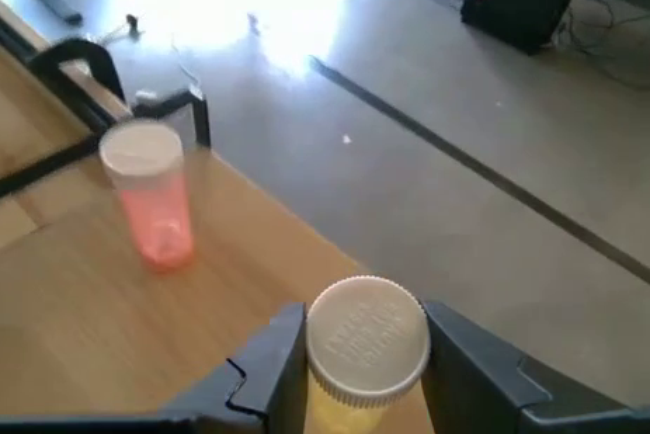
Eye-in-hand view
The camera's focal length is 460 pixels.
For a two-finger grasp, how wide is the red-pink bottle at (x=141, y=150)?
About 2.3 centimetres across.
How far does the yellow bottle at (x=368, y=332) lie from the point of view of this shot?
Close to 9.2 centimetres.
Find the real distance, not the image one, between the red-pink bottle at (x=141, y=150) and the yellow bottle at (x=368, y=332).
About 10.6 centimetres, straight-line.
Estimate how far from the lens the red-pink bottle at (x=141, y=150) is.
About 15.3 centimetres from the camera.
